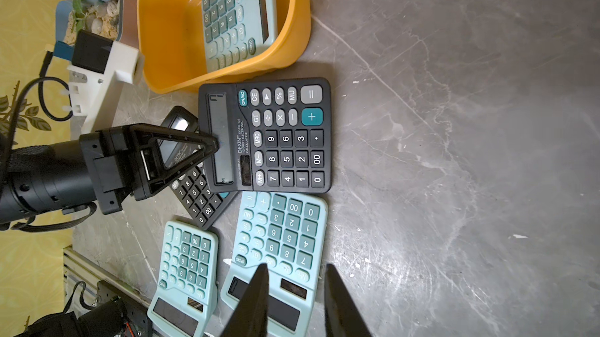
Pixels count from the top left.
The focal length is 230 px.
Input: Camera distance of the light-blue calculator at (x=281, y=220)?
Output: About 27.4 centimeters
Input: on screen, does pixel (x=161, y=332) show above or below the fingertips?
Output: Below
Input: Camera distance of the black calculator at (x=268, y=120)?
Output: About 27.0 centimeters
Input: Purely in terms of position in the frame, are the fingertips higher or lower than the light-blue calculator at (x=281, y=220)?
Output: Lower
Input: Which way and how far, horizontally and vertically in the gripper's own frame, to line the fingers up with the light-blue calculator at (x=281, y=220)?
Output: Left by 1.3 centimeters, down by 10.8 centimeters
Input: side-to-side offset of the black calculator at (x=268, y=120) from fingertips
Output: Left by 2.9 centimeters
